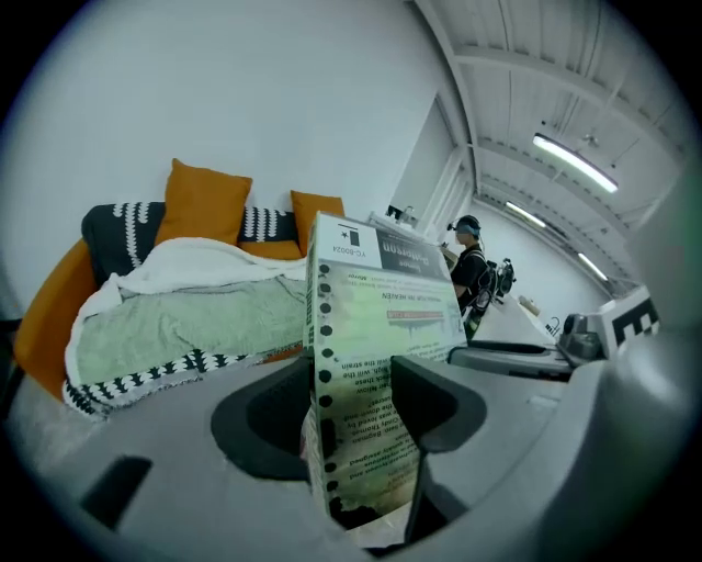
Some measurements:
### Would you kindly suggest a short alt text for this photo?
Gripper's wide-angle view of a room with an orange sofa

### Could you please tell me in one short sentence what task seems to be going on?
A gripper is holding a printed, book-like item between its dark jaws.

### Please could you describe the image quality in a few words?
Fisheye distortion with dark corners and a cool greenish tint

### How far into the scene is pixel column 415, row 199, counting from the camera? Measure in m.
2.37

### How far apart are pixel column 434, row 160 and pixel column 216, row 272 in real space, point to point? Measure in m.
3.05

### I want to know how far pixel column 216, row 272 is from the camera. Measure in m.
0.55

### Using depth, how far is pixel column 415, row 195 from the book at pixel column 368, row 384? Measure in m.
2.74

